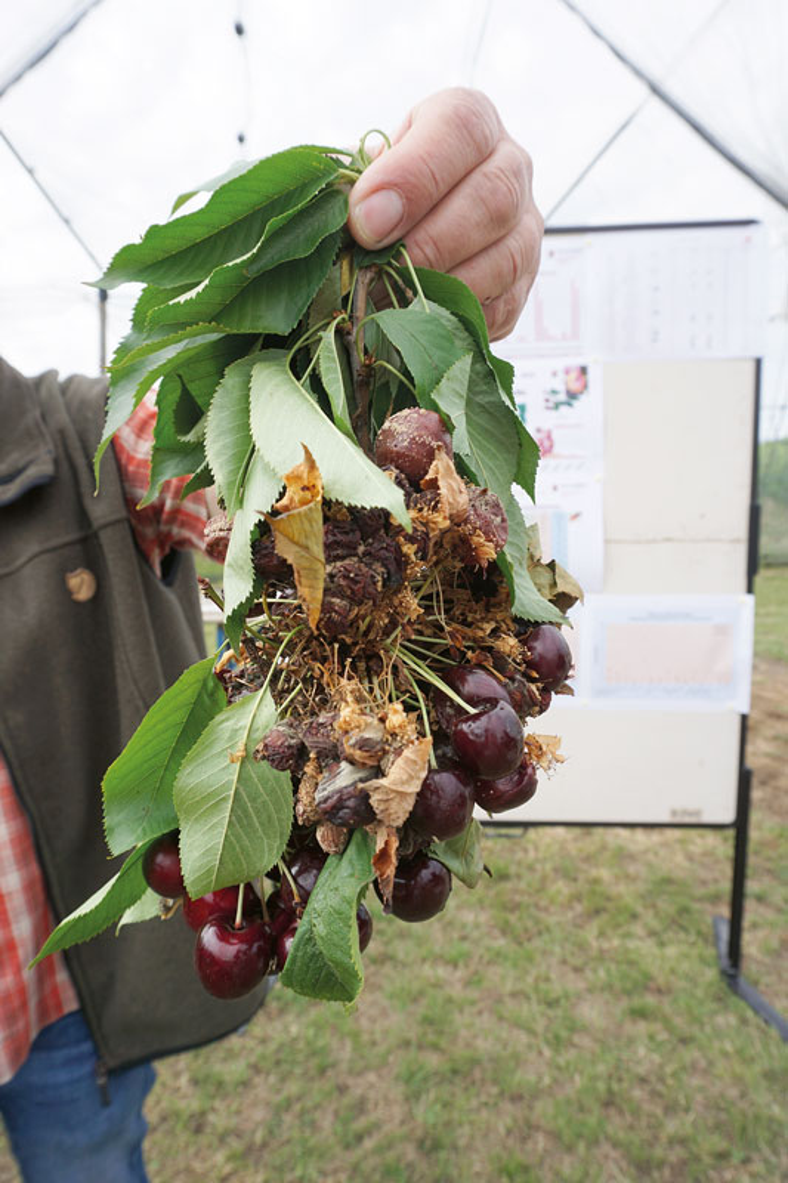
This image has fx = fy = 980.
<question>Before the grasp: does the bunch of leaves fit within a 0.4 m grip aperture? Yes or no?</question>
<answer>yes</answer>
<question>Before the grasp: does the dark red cherry at pixel (232, 956) fit within a 0.05 m grip aperture? Yes or no?</question>
<answer>yes</answer>
<question>In this picture, how far from the camera is the bunch of leaves? Report lengths in m. Reply in plain English.</question>
<answer>The z-distance from the camera to the bunch of leaves is 0.310 m.</answer>
